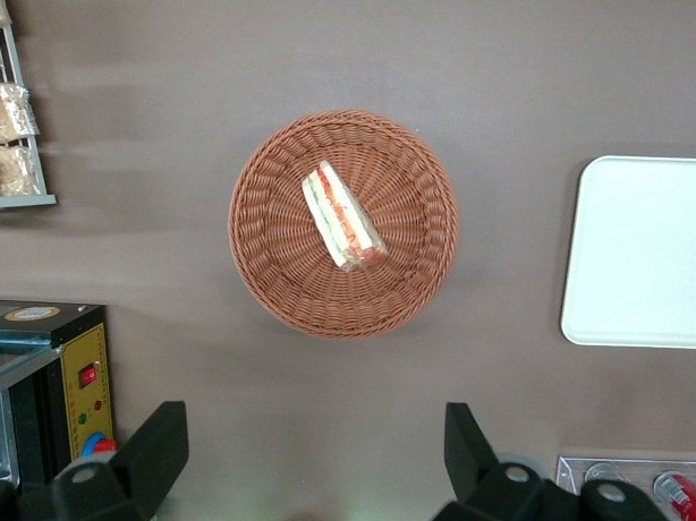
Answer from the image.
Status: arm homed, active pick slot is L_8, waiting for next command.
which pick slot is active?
Slot L_8
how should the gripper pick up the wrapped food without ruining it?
Grip it gently across its narrow sides with low force so the soft filling doesn't get squashed.
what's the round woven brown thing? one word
Basket
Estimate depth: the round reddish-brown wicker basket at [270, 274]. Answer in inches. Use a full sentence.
The round reddish-brown wicker basket at [270, 274] lies at roughly 23.8 inches from the camera.
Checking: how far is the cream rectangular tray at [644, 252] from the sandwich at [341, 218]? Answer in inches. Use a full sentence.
Measured in 3D, the distance from the cream rectangular tray at [644, 252] to the sandwich at [341, 218] is 17.1 inches.
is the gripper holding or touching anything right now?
No, the jaws are open and empty.
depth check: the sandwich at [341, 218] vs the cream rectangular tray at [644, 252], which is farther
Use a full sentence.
Looking at the sandwich at [341, 218] and the cream rectangular tray at [644, 252], the one further back is the cream rectangular tray.
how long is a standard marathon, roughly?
About 42.2 km
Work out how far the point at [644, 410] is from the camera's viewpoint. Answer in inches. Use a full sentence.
Seen from the camera, the point at [644, 410] lies at a depth of 25.7 inches.
